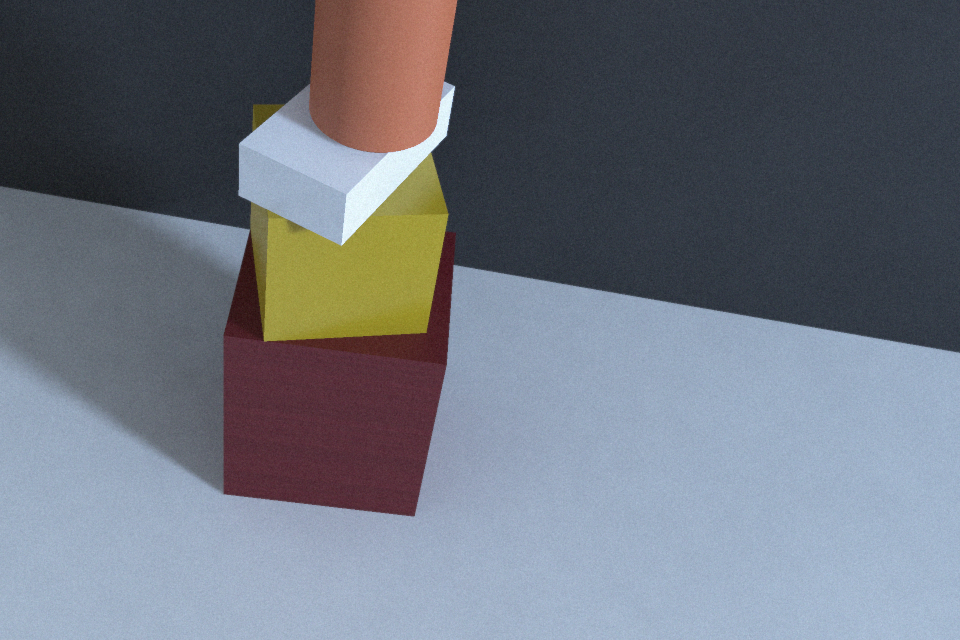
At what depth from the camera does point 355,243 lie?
33.1cm

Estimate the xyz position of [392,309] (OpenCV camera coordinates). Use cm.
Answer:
(-2.7, -0.3, 35.5)

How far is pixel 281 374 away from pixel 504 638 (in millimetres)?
118

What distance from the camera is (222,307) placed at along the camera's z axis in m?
0.47

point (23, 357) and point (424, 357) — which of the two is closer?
point (424, 357)

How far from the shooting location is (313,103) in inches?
12.34

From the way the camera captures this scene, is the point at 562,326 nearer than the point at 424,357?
No

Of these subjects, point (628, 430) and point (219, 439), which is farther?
point (628, 430)

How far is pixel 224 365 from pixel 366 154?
0.09m

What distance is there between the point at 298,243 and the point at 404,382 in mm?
63

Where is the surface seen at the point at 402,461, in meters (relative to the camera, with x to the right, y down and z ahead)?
(-0.026, 0.048, 0.396)

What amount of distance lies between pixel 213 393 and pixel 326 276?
12.6cm

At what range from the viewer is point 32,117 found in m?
0.47

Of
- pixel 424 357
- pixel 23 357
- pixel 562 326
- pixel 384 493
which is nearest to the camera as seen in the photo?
pixel 424 357

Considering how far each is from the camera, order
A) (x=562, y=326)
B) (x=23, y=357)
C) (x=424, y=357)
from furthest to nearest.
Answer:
1. (x=562, y=326)
2. (x=23, y=357)
3. (x=424, y=357)

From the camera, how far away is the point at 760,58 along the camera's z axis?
0.42 m

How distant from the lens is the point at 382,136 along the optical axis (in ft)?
1.01

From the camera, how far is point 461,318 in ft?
1.61

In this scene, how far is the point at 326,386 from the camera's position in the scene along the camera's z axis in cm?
36.8

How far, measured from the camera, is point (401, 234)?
0.33 metres

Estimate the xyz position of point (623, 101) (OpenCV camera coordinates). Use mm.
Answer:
(55, -83, 443)

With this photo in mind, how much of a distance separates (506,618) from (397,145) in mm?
175

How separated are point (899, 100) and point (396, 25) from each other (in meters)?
0.23
